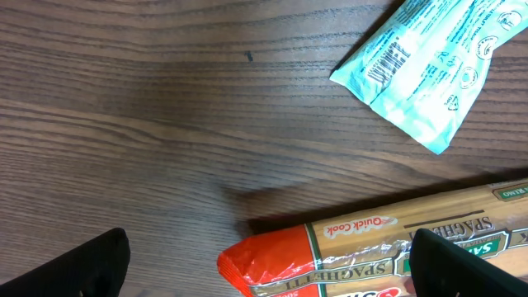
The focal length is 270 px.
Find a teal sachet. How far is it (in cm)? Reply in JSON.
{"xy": [437, 66], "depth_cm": 15.8}
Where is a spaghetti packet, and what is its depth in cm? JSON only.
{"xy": [371, 256], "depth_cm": 18.2}
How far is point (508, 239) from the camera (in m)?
0.181
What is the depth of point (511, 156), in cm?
20.2
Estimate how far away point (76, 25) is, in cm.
17.6
